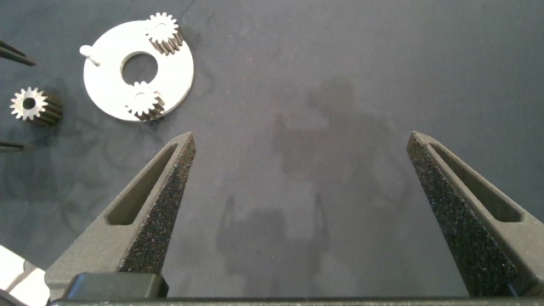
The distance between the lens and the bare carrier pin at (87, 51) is 33 cm.
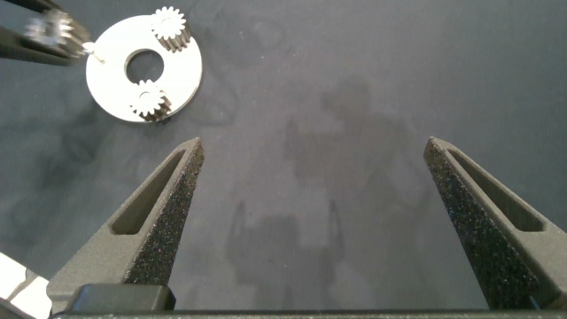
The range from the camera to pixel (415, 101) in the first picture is 37 cm.
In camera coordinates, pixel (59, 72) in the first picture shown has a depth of 36 cm.
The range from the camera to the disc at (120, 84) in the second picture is 34 cm.
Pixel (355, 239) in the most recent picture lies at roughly 33 cm from the camera.
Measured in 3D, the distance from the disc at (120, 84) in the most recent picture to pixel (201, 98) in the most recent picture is 10 cm.
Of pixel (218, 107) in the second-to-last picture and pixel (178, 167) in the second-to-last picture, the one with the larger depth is pixel (218, 107) in the second-to-last picture.
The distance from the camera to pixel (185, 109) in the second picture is 35 cm.
